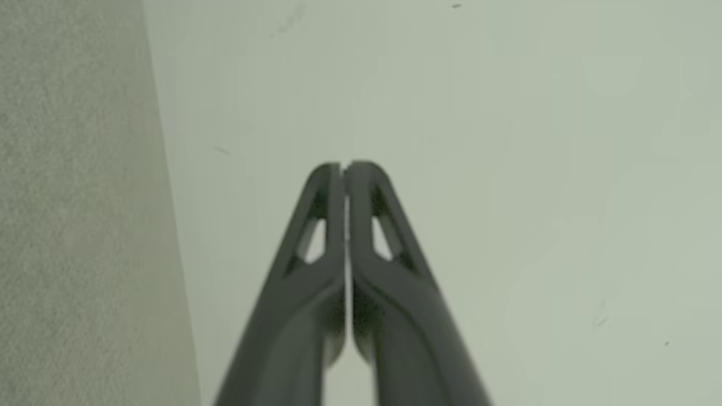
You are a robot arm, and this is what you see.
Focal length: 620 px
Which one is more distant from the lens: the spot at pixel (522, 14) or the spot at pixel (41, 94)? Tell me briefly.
The spot at pixel (522, 14), by depth.

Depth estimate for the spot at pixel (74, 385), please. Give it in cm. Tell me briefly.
Looks like 26.5cm.

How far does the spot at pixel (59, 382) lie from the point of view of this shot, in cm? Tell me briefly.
Depth: 25.0cm.

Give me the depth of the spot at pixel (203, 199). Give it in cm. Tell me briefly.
The spot at pixel (203, 199) sits about 69.2cm away.

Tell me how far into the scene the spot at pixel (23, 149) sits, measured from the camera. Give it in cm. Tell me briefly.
The camera is 19.9cm from the spot at pixel (23, 149).

